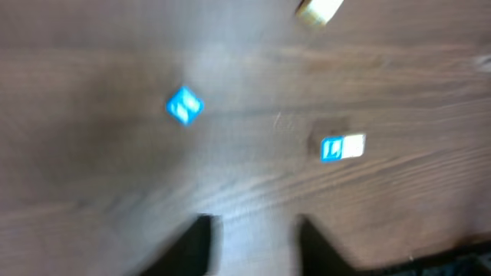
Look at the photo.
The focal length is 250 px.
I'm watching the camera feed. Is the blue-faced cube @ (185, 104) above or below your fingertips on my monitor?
above
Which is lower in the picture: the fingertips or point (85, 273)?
point (85, 273)
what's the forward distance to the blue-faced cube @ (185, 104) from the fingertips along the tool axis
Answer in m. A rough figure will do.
0.18
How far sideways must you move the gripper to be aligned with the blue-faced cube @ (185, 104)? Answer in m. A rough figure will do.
left by 0.06
